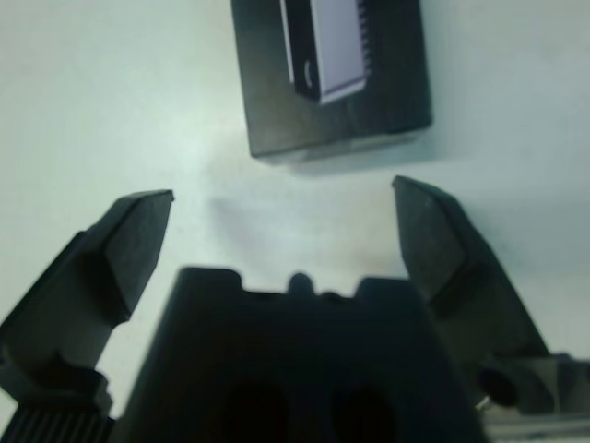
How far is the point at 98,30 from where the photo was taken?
0.363 feet

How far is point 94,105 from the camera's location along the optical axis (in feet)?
0.38

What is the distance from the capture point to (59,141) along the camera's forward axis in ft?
0.40

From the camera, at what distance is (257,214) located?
0.11m

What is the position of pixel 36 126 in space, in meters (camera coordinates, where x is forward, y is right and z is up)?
(0.123, -0.111, 0.044)

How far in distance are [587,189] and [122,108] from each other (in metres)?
0.17

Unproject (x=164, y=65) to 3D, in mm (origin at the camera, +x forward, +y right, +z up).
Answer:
(108, -45, 62)

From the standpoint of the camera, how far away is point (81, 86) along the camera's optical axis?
0.12 meters

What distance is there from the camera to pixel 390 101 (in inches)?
3.07

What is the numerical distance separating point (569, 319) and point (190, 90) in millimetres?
166

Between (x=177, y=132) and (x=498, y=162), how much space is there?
4.67 inches

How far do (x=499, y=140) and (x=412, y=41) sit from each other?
0.05 meters

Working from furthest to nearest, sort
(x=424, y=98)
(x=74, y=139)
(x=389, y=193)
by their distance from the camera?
(x=74, y=139) → (x=389, y=193) → (x=424, y=98)

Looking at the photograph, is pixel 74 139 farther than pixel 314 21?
Yes

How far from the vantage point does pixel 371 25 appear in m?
0.08

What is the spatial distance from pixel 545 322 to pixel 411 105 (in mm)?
93

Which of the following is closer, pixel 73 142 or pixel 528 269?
pixel 528 269

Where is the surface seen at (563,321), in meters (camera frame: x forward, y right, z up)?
(0.095, 0.103, -0.036)

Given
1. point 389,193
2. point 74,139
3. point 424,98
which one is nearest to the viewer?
point 424,98

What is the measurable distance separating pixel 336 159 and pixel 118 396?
0.16 m

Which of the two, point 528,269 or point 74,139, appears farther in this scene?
point 74,139

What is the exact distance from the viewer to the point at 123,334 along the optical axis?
0.435 feet

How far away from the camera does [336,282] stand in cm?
10.9
